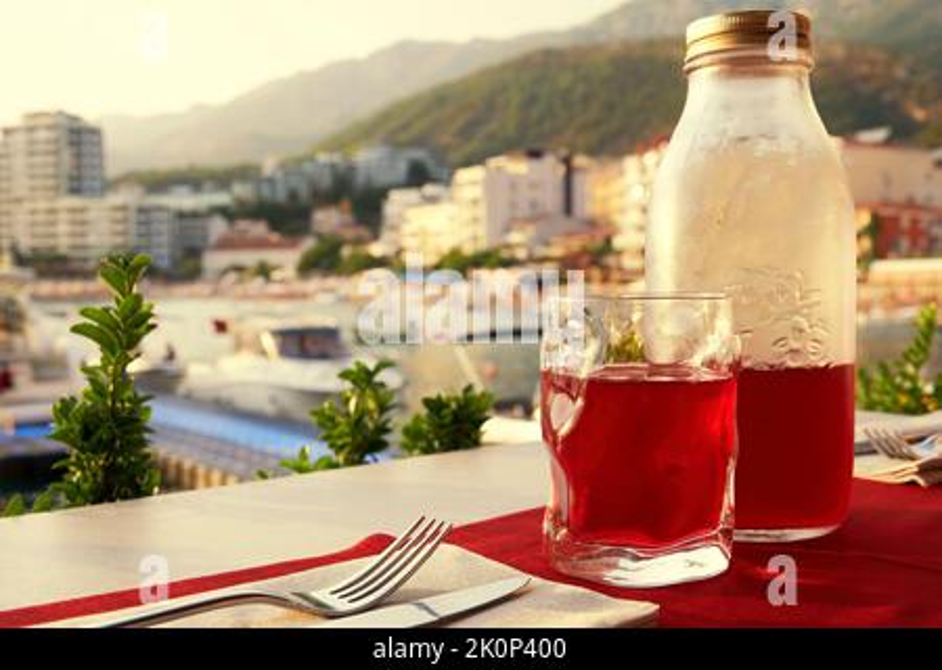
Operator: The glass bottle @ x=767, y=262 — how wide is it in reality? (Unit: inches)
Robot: 3.5 inches
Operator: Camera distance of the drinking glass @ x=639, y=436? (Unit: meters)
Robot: 0.633 meters
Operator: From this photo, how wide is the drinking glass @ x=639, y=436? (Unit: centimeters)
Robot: 7.3 centimeters
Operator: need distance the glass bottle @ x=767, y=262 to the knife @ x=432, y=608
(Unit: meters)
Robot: 0.230 meters
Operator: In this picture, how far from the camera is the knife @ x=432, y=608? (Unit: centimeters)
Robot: 54.5 centimeters
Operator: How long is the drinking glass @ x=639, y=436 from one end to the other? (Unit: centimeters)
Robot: 11.1 centimeters
